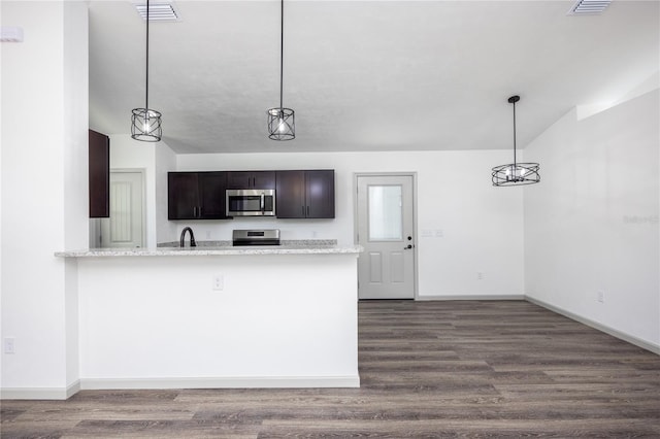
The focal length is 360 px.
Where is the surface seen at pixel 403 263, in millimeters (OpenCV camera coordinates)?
(1141, 678, 5516)

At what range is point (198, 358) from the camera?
8.50ft

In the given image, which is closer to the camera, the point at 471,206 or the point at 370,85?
the point at 370,85

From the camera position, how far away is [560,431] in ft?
6.64

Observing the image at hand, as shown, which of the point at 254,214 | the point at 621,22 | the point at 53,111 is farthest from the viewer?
the point at 254,214

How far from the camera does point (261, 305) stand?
2594 mm

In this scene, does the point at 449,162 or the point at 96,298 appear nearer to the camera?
the point at 96,298

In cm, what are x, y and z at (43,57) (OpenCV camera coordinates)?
(-197, -112, 245)

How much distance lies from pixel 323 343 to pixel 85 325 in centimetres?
173

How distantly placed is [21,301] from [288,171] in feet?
10.7

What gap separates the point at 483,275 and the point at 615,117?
267 centimetres

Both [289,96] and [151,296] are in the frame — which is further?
[289,96]

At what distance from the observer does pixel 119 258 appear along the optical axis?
8.45 ft

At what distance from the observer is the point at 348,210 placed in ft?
17.8

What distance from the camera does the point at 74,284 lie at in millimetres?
2549

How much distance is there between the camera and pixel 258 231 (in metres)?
5.30

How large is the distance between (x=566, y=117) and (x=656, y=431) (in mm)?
3605

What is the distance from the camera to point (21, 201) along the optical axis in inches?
96.0

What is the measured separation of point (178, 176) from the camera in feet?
16.7

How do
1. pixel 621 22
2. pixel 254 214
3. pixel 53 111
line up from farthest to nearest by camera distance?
pixel 254 214 > pixel 621 22 > pixel 53 111

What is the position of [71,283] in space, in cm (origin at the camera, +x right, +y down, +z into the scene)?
(-182, 45, 251)

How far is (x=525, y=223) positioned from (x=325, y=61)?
12.9ft

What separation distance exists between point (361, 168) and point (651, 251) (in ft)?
11.4
